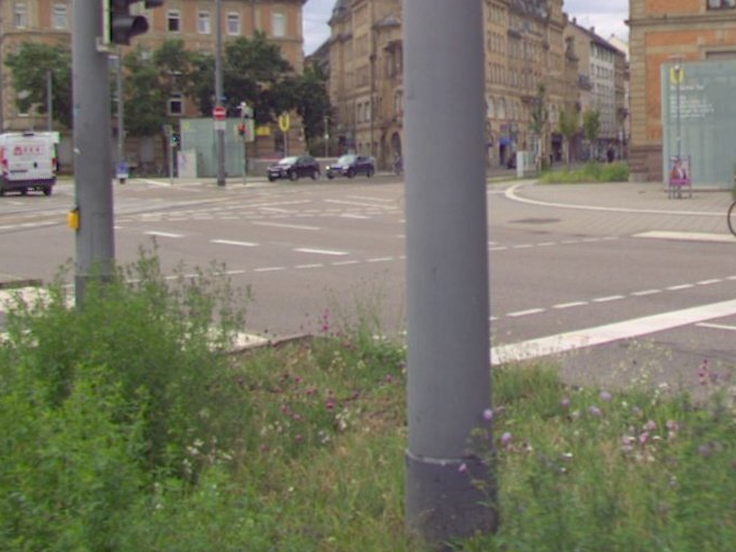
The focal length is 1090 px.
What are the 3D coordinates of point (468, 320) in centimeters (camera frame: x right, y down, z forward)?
(90, 38, 962)

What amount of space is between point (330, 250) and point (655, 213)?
36.0 feet

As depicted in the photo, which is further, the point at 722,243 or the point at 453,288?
the point at 722,243

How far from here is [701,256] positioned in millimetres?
16872

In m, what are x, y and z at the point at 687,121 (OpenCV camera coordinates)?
(10.44, -4.85, 34.43)

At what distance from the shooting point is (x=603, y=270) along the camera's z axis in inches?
577

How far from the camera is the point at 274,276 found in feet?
48.2

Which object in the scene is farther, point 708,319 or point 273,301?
point 273,301

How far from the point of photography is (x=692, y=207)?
93.4ft

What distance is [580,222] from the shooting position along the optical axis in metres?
26.2

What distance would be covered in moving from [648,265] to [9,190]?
34947 mm

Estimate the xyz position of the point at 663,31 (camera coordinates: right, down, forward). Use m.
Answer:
(12.02, -9.67, 42.89)

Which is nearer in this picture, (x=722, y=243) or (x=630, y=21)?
(x=722, y=243)

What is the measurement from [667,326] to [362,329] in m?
2.55

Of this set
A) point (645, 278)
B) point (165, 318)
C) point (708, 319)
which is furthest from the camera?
point (645, 278)

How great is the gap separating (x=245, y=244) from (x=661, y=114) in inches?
728

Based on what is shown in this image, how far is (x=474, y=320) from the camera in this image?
959 centimetres

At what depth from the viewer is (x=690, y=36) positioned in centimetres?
4251

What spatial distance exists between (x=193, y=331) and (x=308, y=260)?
26.4 ft

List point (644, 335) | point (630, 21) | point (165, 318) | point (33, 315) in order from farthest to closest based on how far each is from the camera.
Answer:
1. point (630, 21)
2. point (33, 315)
3. point (165, 318)
4. point (644, 335)

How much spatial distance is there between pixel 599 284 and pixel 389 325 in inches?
156

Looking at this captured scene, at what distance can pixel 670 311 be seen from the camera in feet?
32.5

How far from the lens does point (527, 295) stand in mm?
11505
